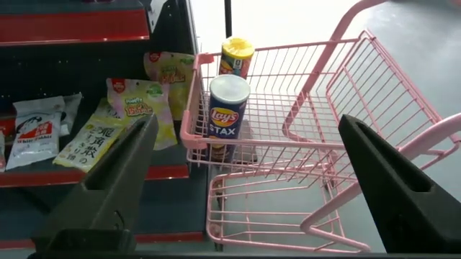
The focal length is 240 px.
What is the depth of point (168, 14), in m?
0.629
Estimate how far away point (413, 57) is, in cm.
200.3
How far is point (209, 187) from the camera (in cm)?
103.8
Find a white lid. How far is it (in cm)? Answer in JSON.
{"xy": [229, 87], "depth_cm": 39.6}
